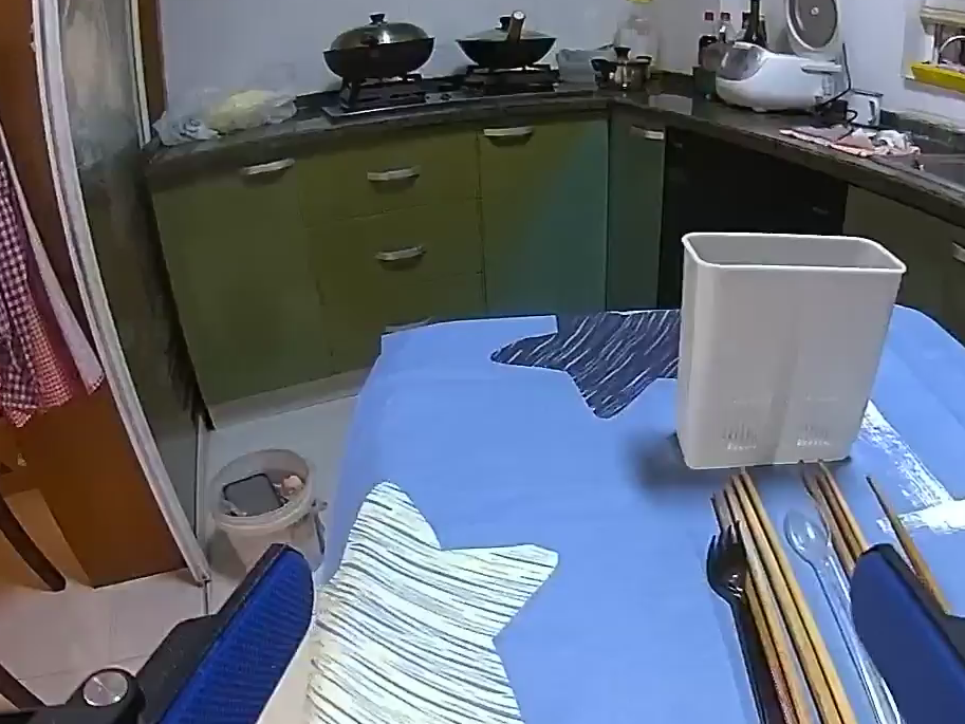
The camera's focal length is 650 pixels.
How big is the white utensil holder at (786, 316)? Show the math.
Real span ≈ 16.4 cm
Edge pixels: (787, 462), (794, 235)
Span in the image = √((794 − 787)² + (462 − 235)²) = 227 px
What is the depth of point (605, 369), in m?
0.583
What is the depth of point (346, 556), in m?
0.387
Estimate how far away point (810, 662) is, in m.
0.310
